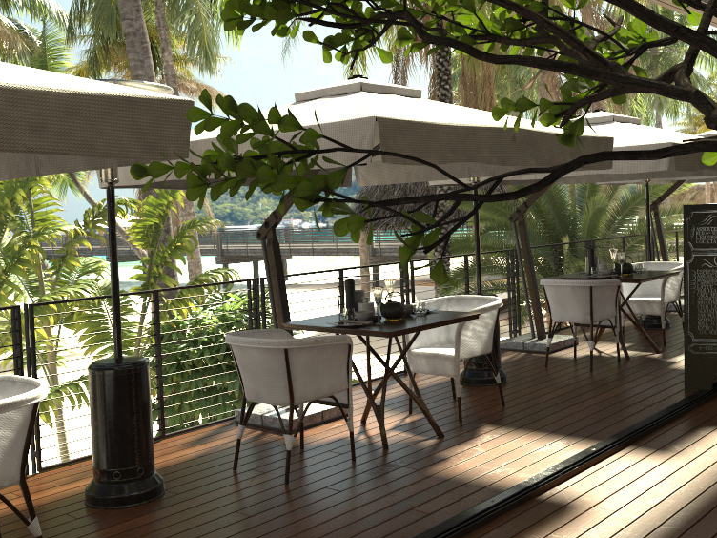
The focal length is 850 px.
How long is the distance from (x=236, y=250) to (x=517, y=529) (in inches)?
1740

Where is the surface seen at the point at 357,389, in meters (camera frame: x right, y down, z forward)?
(-0.01, 0.98, 6.96)

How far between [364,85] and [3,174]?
2.08m

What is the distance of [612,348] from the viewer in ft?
27.0

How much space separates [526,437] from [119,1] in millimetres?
9896

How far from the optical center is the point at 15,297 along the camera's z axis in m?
11.3

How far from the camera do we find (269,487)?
458 centimetres

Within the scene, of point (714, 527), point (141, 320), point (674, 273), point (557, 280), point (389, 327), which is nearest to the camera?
point (714, 527)

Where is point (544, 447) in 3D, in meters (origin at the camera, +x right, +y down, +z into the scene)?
(1.11, 1.06, 5.02)

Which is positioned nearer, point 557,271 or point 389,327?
point 389,327

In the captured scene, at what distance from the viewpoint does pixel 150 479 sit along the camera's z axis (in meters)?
4.52

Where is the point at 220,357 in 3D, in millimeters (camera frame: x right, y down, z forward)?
(-1845, 1179, 11544)

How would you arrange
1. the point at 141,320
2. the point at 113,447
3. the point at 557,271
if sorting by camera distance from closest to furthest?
the point at 113,447 < the point at 557,271 < the point at 141,320

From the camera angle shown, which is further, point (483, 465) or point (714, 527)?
point (483, 465)

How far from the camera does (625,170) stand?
6517 millimetres

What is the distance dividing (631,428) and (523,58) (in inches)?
190

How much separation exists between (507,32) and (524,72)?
47732 millimetres

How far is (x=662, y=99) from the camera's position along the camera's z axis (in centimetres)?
4639

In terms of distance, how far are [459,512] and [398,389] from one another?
112 inches

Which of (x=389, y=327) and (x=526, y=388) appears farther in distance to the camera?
(x=526, y=388)

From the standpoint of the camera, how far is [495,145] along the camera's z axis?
4.49m

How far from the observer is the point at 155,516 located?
13.9 feet

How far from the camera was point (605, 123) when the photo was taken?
24.7 ft
